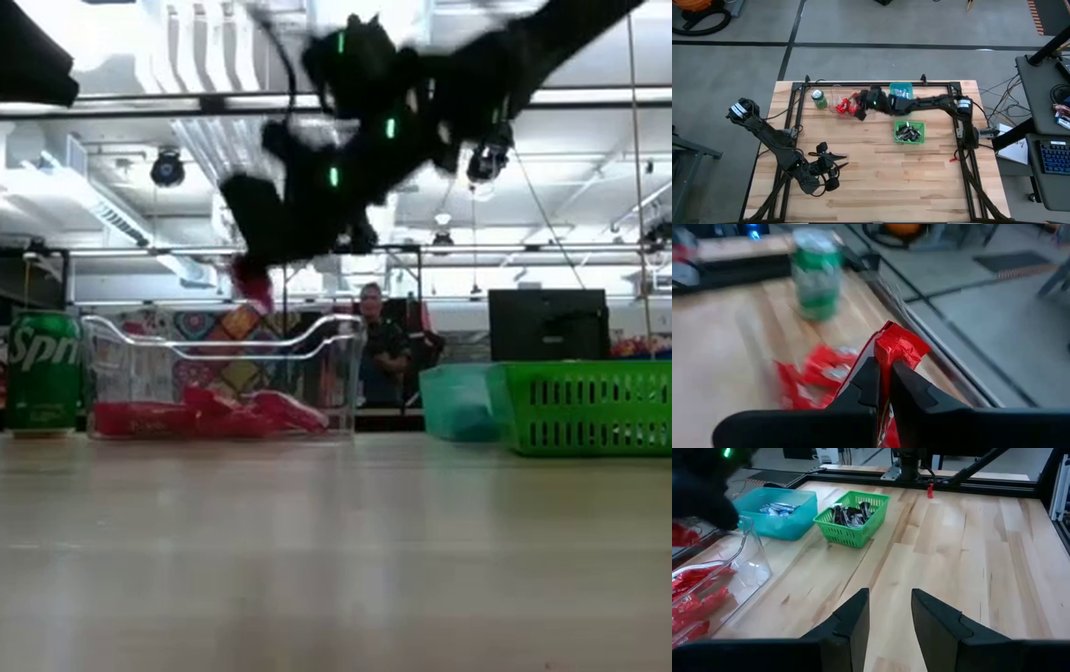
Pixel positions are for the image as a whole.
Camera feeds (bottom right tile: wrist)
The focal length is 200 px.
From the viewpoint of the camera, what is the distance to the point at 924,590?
32.7cm

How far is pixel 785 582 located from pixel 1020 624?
37.3cm

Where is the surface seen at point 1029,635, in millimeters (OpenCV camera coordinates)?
(205, 96, 260)

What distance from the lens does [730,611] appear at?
12.54 inches

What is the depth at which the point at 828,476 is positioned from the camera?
2.299ft

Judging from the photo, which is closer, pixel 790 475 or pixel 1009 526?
pixel 1009 526

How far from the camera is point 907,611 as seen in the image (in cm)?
30.0

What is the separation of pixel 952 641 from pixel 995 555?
378mm

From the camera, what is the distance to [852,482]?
677 millimetres

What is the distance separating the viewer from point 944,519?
481mm

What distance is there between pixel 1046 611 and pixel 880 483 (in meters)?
0.533

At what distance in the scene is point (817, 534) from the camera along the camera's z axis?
46.7cm

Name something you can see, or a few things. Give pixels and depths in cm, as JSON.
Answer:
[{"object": "teal bin", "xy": [778, 518], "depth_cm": 41.3}, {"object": "green basket", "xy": [853, 517], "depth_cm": 43.8}]

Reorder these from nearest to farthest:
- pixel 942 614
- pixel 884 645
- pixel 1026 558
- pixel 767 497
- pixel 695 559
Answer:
1. pixel 942 614
2. pixel 884 645
3. pixel 1026 558
4. pixel 695 559
5. pixel 767 497

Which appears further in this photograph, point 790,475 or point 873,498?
point 790,475

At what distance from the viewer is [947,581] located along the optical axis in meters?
0.337

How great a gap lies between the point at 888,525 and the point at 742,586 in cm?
32.2

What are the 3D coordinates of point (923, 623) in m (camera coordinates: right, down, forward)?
(0.022, 0.027, 0.087)
